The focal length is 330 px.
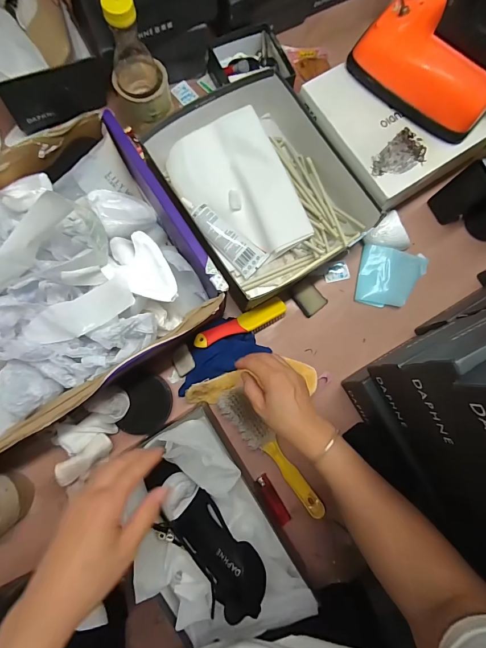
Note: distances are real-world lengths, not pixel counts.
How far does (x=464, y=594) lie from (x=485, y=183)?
522mm

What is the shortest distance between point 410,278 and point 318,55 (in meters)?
0.46

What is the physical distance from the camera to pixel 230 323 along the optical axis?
52.2 cm

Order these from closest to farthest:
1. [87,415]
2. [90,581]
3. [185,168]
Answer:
[90,581] < [87,415] < [185,168]

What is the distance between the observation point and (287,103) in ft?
1.91

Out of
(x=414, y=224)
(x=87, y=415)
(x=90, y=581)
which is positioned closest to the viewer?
(x=90, y=581)

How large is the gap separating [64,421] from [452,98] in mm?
717

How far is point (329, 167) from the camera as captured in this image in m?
0.60

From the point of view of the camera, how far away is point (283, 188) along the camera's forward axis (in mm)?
546

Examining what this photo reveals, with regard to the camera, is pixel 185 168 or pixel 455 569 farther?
pixel 185 168

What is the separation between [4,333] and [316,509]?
484mm

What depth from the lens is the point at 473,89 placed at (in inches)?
17.78

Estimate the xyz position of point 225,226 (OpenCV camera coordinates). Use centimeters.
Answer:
(-2.9, -15.8, 53.7)

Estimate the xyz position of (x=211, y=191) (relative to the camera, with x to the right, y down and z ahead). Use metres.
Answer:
(-0.052, -0.221, 0.550)

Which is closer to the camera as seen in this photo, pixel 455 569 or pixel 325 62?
pixel 455 569

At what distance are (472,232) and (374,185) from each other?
0.26 meters

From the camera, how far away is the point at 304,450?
0.39m

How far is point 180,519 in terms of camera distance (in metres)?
0.47

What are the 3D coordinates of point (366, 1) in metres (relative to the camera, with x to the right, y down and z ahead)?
(0.246, -0.640, 0.657)

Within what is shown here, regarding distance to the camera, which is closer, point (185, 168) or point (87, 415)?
point (87, 415)

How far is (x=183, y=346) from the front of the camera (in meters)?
0.52

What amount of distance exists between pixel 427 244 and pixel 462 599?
518 mm

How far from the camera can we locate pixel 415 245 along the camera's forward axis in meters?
0.60
